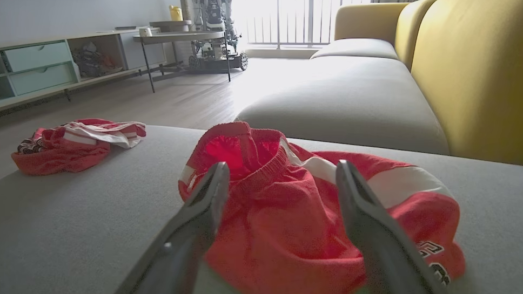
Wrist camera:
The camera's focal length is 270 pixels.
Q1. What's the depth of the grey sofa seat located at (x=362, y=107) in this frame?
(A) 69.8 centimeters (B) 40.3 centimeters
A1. (A) 69.8 centimeters

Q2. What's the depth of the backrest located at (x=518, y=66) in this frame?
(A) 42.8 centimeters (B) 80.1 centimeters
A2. (A) 42.8 centimeters

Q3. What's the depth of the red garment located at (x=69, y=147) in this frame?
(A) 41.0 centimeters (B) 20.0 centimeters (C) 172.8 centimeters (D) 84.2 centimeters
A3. (A) 41.0 centimeters

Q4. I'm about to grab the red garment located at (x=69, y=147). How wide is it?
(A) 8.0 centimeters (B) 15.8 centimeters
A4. (A) 8.0 centimeters

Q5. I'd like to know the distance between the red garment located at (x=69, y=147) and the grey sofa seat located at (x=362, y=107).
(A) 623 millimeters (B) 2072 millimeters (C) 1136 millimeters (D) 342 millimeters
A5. (A) 623 millimeters

